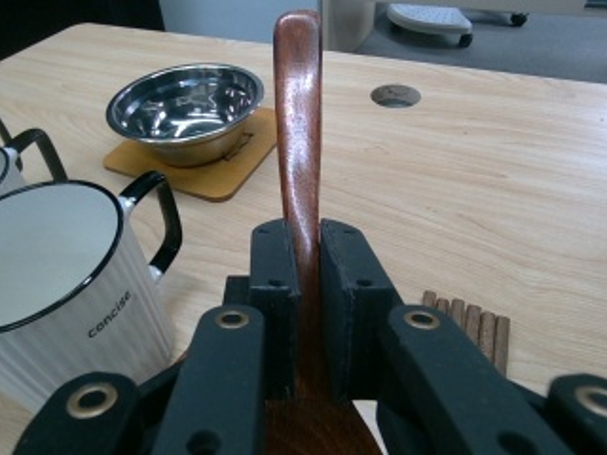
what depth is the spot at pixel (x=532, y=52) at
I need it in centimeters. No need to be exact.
Estimated at 180 centimeters.

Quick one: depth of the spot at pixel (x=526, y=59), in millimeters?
It's 1759 millimeters away.

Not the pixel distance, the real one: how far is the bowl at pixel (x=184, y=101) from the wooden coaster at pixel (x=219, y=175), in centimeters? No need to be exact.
The distance is about 10 centimeters.

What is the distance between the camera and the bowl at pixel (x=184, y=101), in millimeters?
Somewhere near 386 millimeters.

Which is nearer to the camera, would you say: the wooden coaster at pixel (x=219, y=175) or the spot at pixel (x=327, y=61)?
The wooden coaster at pixel (x=219, y=175), by the look of it.

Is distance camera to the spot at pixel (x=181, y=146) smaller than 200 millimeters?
no

